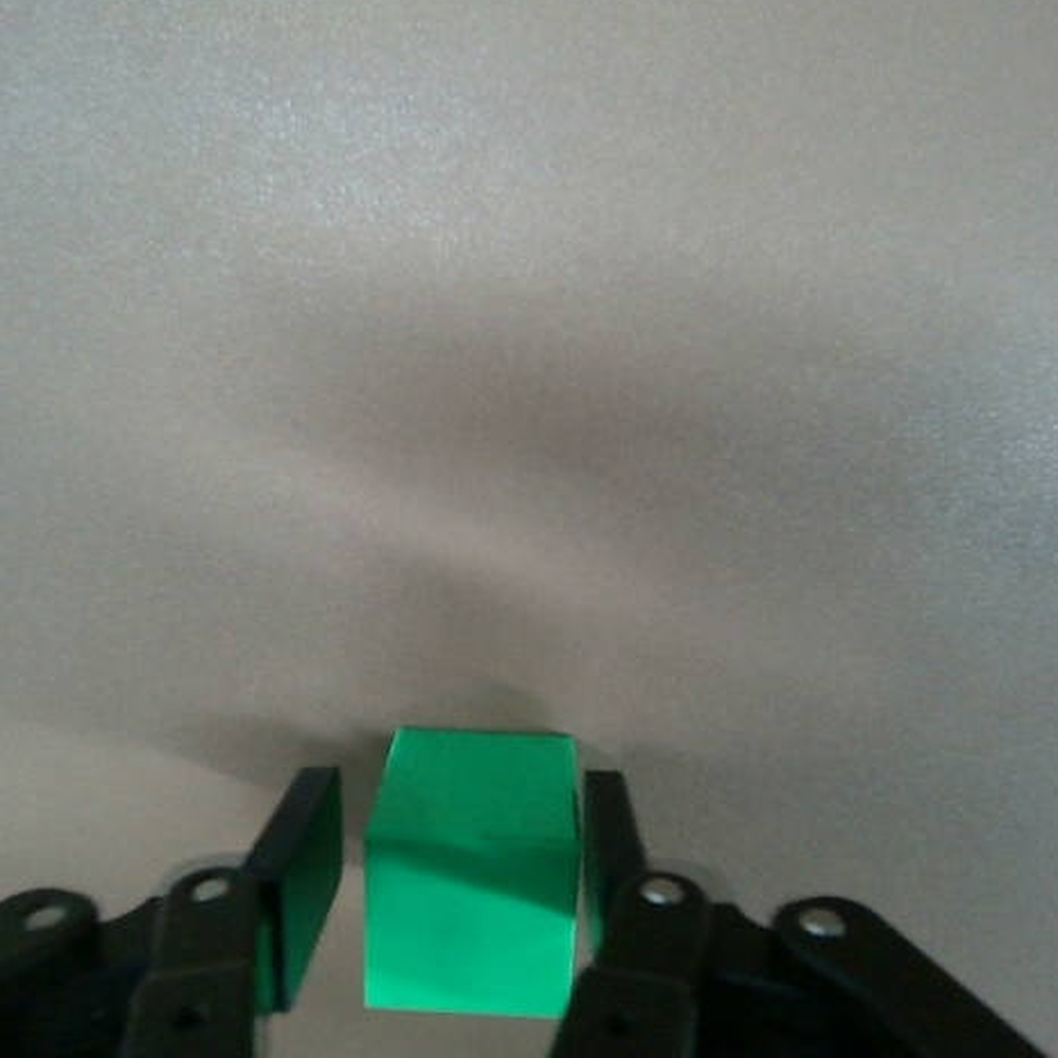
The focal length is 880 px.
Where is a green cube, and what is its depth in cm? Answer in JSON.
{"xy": [475, 818], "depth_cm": 14.1}
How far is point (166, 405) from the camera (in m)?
0.149
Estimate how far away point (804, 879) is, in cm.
16.7
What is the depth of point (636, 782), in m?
0.163
